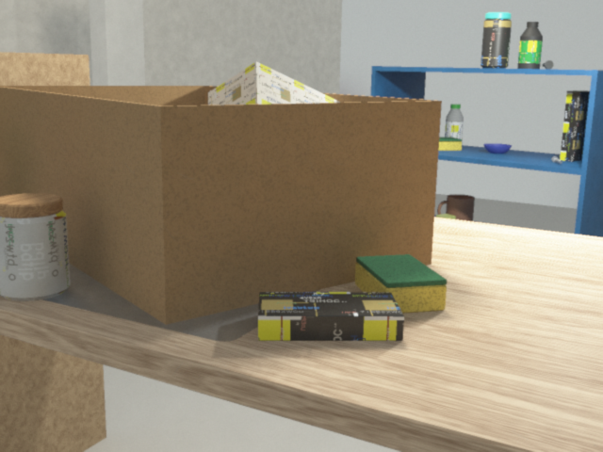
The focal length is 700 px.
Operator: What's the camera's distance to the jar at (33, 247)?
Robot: 758mm
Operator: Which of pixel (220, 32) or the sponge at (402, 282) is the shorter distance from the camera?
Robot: the sponge at (402, 282)
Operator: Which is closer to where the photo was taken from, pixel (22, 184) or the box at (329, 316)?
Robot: the box at (329, 316)
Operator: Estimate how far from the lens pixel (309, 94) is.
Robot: 981mm
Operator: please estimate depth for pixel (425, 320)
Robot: 739mm
